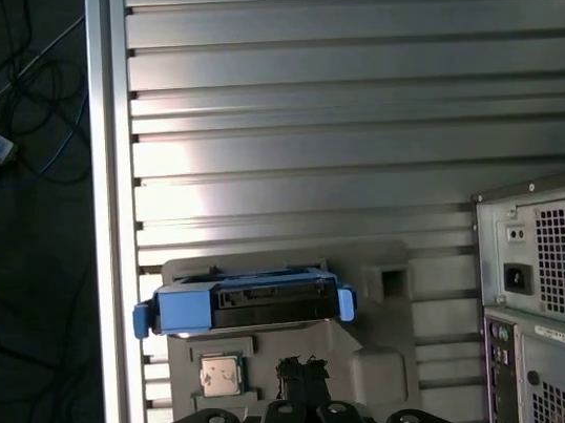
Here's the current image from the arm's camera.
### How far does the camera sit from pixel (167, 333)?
Roughly 0.208 m.

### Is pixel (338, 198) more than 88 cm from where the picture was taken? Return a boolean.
False

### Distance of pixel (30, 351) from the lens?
Roughly 1.140 m.

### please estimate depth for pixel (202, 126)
Roughly 0.378 m.

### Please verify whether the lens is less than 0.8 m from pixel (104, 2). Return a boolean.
True

